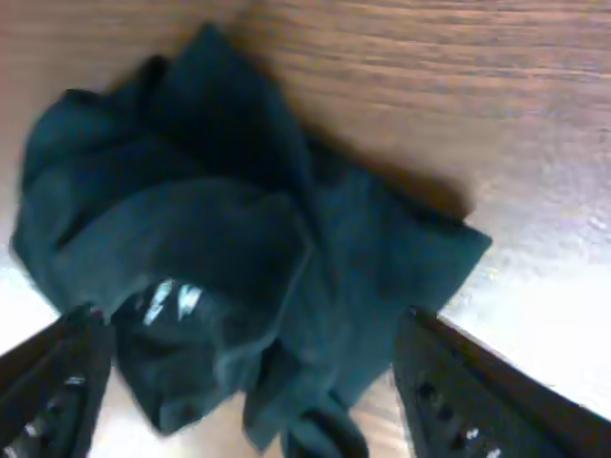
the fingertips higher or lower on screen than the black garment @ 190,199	Lower.
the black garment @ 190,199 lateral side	Left.
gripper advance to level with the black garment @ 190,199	3 in.
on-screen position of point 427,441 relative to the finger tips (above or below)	Below.
